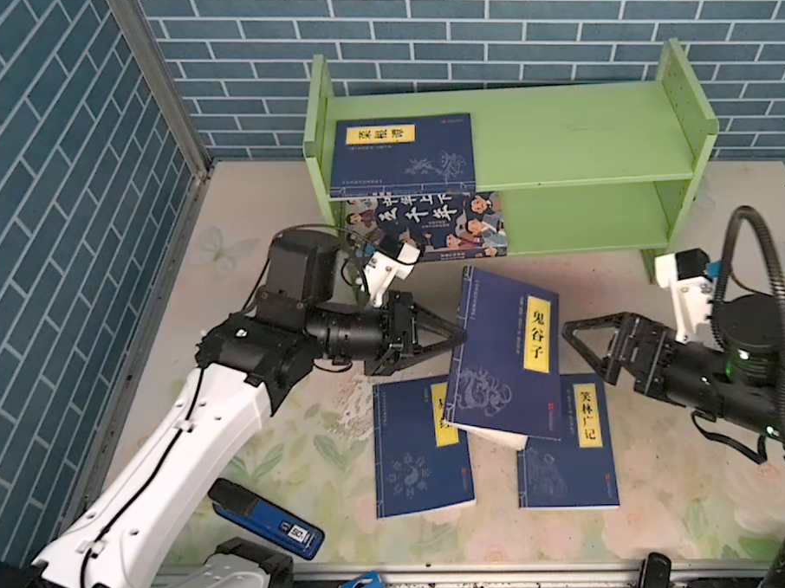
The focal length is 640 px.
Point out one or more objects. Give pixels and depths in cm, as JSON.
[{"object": "dark blue book", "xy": [390, 398], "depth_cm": 92.8}, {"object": "blue handheld device", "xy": [245, 507], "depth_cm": 79.3}]
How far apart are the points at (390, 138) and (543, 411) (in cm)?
41.4
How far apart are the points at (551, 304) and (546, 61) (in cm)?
50.8
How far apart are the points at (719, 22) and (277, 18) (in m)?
0.73
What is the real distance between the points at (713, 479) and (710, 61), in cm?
67.8
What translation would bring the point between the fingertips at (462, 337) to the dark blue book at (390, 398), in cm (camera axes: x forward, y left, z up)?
21.1, 11.1, -12.9
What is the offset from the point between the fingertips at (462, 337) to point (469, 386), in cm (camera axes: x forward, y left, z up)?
-2.2, -0.8, -5.0
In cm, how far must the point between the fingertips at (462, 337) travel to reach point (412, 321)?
6.9
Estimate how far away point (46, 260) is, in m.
0.84
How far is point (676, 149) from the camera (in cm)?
88.5
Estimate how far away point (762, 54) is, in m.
1.10
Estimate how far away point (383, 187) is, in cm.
81.5
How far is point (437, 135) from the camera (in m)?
0.87
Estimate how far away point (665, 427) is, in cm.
90.5
